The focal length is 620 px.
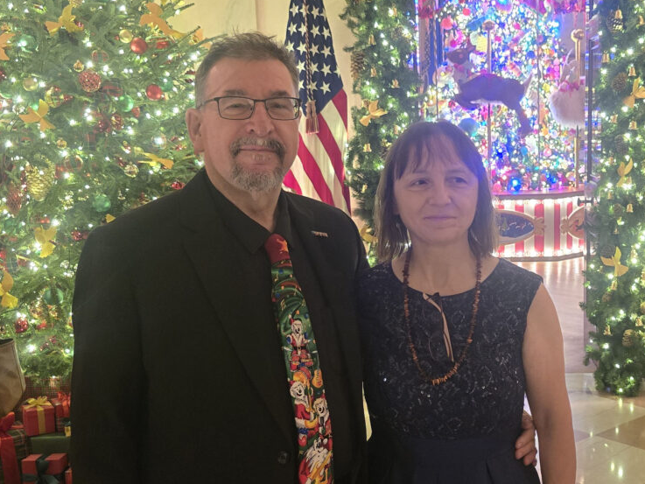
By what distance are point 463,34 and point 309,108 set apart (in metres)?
5.15

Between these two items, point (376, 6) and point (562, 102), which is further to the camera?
point (562, 102)

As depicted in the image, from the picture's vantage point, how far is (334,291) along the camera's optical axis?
175cm

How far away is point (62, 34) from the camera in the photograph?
3.47 m

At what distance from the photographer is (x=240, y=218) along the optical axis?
5.38ft

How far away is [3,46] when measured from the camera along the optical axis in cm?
342

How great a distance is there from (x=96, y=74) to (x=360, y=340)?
2365 millimetres

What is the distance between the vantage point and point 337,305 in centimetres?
173

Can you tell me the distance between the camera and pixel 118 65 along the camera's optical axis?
11.7 ft

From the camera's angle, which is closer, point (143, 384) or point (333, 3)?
point (143, 384)

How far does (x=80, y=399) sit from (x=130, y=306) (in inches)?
9.5

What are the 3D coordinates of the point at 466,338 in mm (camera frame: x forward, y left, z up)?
(1741, -410, -275)

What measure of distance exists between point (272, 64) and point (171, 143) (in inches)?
97.4

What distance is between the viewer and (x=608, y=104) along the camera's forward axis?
5.00 m

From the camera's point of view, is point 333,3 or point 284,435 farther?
point 333,3

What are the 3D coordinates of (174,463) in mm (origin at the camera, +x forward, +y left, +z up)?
(1476, 353, -529)

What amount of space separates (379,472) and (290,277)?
663 millimetres

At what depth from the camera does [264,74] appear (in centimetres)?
162

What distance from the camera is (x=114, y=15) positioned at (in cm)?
356

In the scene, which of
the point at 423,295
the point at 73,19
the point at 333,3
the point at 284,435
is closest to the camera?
the point at 284,435

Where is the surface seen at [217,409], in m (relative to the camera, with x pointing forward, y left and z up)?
(1.48, 0.25, -0.40)

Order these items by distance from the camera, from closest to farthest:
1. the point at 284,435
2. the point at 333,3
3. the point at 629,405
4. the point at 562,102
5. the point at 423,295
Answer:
the point at 284,435 → the point at 423,295 → the point at 629,405 → the point at 333,3 → the point at 562,102

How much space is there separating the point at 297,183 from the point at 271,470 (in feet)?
14.3
